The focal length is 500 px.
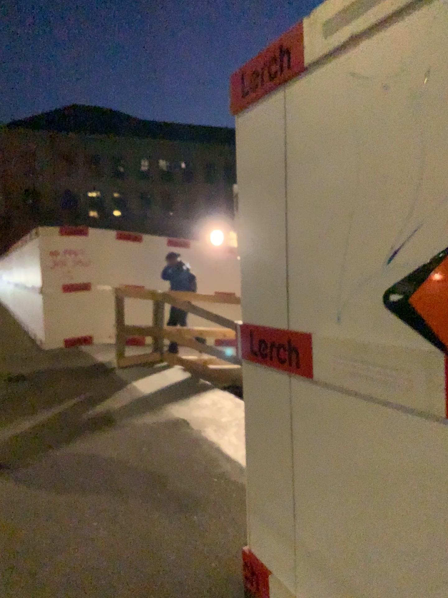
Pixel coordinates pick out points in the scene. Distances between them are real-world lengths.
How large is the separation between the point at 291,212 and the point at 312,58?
0.93 feet

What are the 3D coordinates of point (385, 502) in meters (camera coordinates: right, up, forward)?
(0.31, -0.40, 0.95)

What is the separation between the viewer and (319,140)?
958 millimetres

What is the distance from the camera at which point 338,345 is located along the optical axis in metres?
1.03

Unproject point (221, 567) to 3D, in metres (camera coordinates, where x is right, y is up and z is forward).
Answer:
(-0.01, -1.20, 2.19)

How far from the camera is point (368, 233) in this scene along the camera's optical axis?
1.02 m

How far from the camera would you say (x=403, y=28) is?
991 mm

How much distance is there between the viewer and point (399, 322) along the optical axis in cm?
121

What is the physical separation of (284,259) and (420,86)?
51 centimetres

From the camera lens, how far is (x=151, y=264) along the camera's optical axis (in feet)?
3.35

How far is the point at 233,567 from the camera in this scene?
7.24 feet

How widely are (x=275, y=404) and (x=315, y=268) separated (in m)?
0.32

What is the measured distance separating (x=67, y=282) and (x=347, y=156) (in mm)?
598

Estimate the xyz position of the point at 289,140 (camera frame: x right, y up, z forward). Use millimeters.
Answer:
(128, 293, 968)

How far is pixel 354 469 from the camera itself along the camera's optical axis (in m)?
0.95

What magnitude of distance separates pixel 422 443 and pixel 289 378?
0.28m

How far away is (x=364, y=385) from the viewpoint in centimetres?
102

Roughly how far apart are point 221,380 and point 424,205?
606 mm
